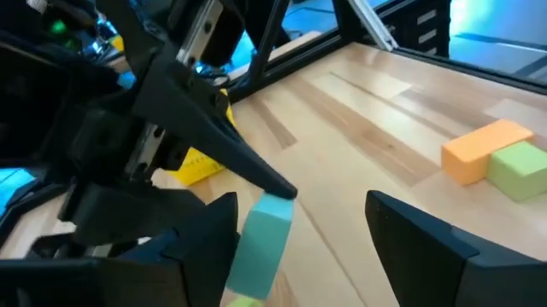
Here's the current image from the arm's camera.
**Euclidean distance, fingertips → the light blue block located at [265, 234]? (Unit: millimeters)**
22mm

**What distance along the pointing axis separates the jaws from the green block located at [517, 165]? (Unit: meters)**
0.095m

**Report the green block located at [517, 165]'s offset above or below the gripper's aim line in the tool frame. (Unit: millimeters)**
down: 21mm

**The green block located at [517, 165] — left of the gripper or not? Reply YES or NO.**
NO

